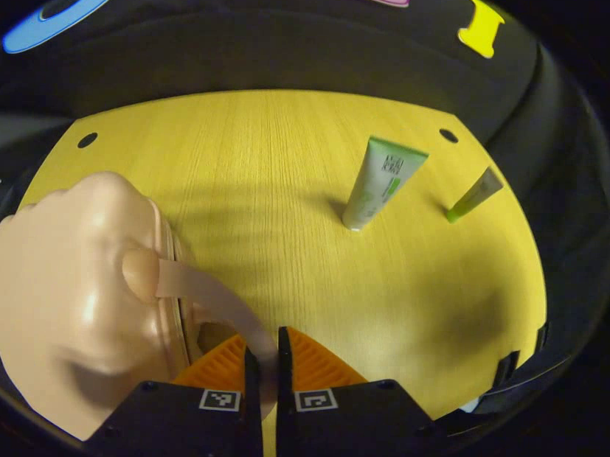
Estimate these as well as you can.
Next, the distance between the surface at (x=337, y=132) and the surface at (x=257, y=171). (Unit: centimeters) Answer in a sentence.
It comes to 18.5 centimetres.

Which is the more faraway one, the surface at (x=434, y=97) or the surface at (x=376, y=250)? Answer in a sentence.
The surface at (x=434, y=97) is the more distant one.

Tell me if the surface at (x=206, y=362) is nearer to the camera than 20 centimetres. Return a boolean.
True

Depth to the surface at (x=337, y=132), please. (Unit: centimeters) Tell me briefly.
41.0 centimetres.

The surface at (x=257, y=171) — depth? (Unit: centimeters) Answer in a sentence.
It's roughly 34.3 centimetres from the lens.

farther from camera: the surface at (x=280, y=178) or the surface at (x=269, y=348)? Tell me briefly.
The surface at (x=280, y=178).

